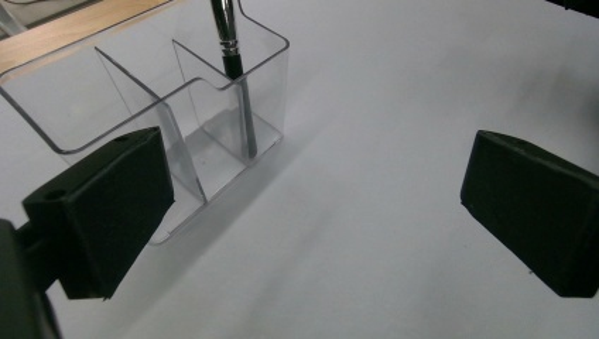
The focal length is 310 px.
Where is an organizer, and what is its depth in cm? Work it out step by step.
Location: (167, 78)
Edges: (109, 30), (240, 172)
Apparent size = √((240 - 109)² + (172 - 30)²) = 193 px
Actual size ≈ 11.6 cm
Depth = focal length · actual size / apparent size = 310 · 11.6 / 193 = 18.6 cm
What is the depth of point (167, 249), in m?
0.194
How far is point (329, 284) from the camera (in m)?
0.189
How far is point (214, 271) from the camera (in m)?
0.188
